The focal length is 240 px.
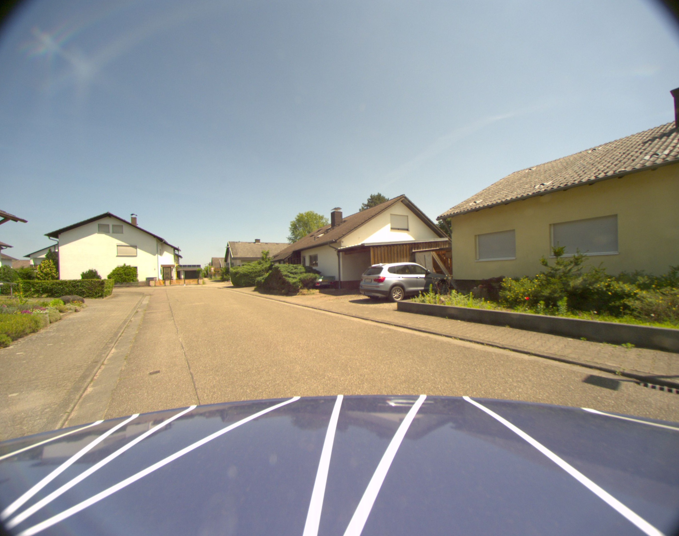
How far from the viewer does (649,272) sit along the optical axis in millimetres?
6831

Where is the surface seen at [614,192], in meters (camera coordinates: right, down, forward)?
(8.34, -2.28, 7.42)

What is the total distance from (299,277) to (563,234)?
13.6m

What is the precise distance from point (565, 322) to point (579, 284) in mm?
1225

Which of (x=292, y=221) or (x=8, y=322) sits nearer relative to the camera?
(x=8, y=322)

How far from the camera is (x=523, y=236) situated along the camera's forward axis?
9.52 meters

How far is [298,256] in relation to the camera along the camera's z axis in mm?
24864

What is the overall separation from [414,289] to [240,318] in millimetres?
7152

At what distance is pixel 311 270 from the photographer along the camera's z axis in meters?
18.5

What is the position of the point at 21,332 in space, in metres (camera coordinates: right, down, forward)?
(-7.79, 1.59, 6.00)

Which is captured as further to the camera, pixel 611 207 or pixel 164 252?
pixel 164 252

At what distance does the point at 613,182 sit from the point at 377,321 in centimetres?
773

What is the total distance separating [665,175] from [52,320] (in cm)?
1866

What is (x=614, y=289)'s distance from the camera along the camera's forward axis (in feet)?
19.4

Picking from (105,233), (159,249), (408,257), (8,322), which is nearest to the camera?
(8,322)

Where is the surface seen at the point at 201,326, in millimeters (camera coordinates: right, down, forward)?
(-4311, 1831, 7644)

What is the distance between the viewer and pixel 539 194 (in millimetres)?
8496

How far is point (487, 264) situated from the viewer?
10.8 metres

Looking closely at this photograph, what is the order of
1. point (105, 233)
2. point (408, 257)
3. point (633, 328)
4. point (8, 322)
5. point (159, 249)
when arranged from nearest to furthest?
1. point (633, 328)
2. point (8, 322)
3. point (408, 257)
4. point (105, 233)
5. point (159, 249)

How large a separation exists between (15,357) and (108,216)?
116 ft

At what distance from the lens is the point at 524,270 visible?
31.3 ft

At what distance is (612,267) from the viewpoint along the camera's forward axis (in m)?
7.46

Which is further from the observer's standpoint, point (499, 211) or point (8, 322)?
point (499, 211)
